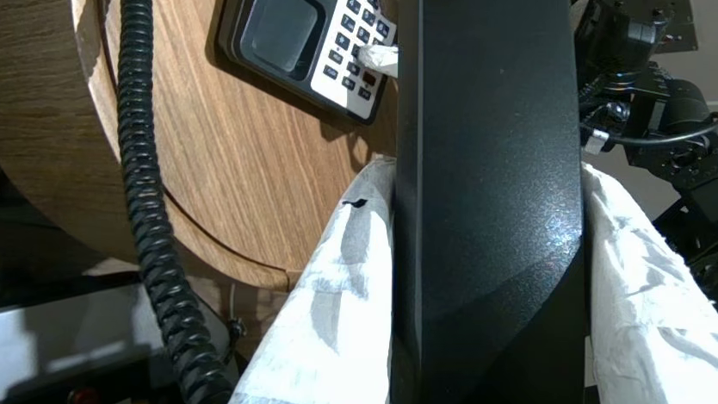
Using depth, how far is point (91,118) from point (275,27)? Give it in centimetres. No need to be exact.
roughly 13 centimetres
What is the distance between point (51,158) and point (139,348), measured point to point? Give it in centimetres. No need to be exact.
roughly 39 centimetres
Find the distance between point (91,118) and the camera. Give it in centimetres. No need to be exact.
roughly 33 centimetres
Depth to point (250,27), please. Give it in centimetres. No need to be exact.
roughly 38 centimetres
Is point (65,302) less than 80 centimetres out from the lens?
yes
What's the depth of point (80,107) in this frame? Give it in centimetres. No need to be exact.
roughly 33 centimetres
What's the distance to point (51,158) from the camera position? Give it in centimetres. No need to be exact.
roughly 37 centimetres
Report the point-to-point distance between point (80,107) and point (65,302). Give it in centimetres. No need to be exact.
roughly 36 centimetres
